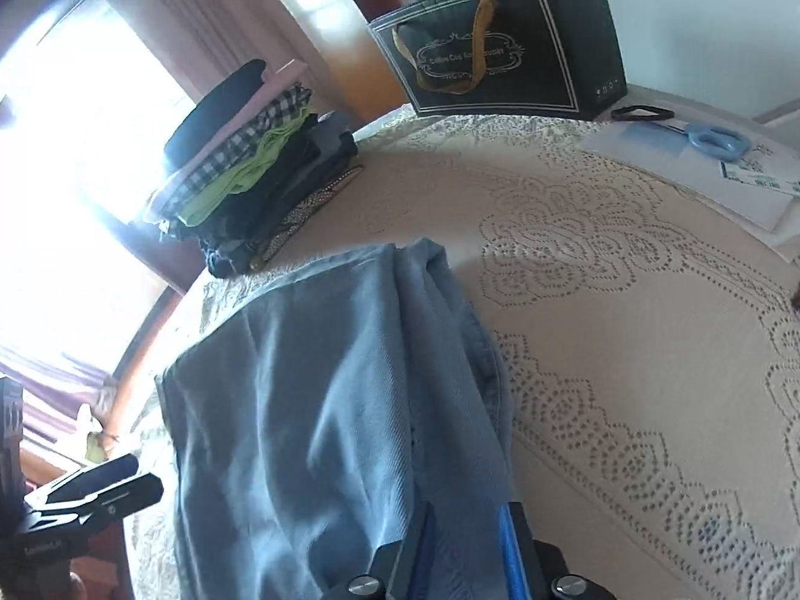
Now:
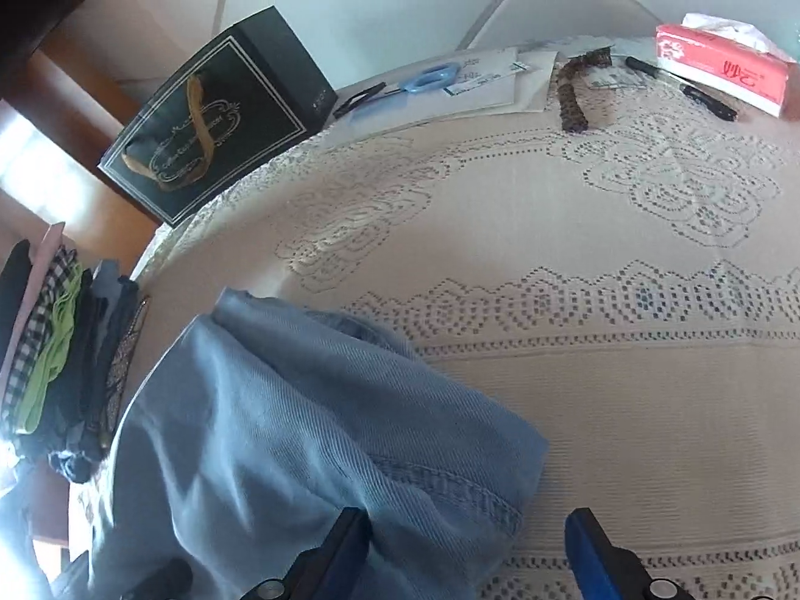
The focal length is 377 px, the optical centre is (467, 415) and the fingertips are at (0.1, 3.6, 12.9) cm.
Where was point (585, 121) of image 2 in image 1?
out of view
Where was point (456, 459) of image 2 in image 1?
[464, 544]
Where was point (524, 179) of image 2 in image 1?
[723, 333]
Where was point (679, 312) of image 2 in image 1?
[720, 564]
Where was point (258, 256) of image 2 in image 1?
[464, 214]
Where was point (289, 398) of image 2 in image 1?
[398, 411]
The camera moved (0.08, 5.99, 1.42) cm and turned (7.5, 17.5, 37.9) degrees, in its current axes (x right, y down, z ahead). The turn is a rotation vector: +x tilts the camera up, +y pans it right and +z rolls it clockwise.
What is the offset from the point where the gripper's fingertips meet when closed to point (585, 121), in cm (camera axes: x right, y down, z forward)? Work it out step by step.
Match in image 1: out of view, so can't triangulate
Depth by eye ≈ 18.4 cm
Right of the camera ≈ 7.8 cm
Down from the camera ≈ -19.4 cm
Offset = (right, down, depth) - fingertips = (7.8, -19.4, 18.4) - (0.1, 3.6, 12.9) = (7.7, -23.0, 5.5) cm
Would the fingertips close on that exact spot? no
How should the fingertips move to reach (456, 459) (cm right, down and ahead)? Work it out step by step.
Match in image 1: (464, 544)
Lens distortion: small
With the camera's turn undone = (464, 544) rotated by (-7.5, -17.5, -37.9) degrees = (455, 611)
Disparity in y = 611 - 459 = 152 px
Pixels from centre = 611 - 415 = 196 px
Depth = (focal length * move down - pixels from centre * move ahead) / disparity = (377 * 5.99 - 196 * 1.42) / 152 = (2258.23 - 278.32) / 152 = 1979.91 / 152 = 13.0 cm
Right of the camera = (x - centre x) * depth / focal length = (456 - 467) * 13.0 / 377 = -0.4 cm
Down from the camera = (y - centre y) * depth / focal length = (459 - 415) * 13.0 / 377 = 1.5 cm
Offset = (right, down, depth) - fingertips = (-0.4, 1.5, 13.0) - (0.1, 3.6, 12.9) = (-0.5, -2.1, 0.1) cm
Would the fingertips close on that exact spot? no
